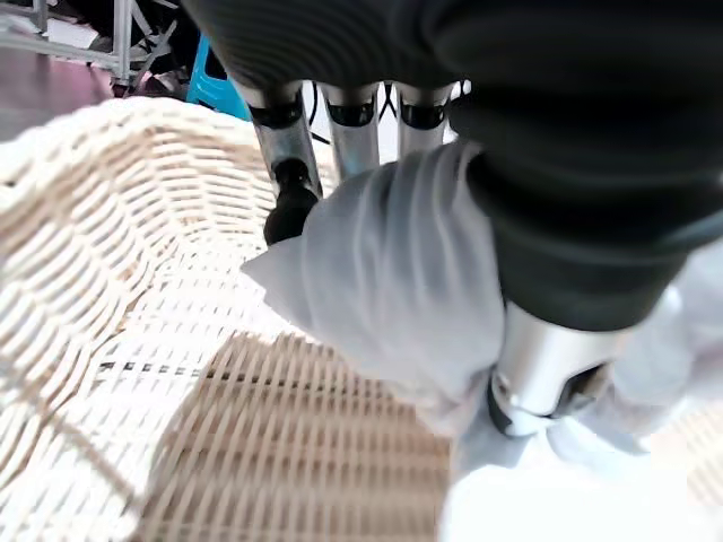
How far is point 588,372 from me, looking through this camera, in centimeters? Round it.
7 centimeters

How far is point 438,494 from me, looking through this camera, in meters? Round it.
0.20 meters

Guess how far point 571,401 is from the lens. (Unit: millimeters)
76 millimeters

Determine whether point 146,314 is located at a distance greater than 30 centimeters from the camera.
no

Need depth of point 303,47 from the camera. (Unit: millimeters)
64 millimeters

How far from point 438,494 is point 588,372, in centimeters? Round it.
16 centimeters

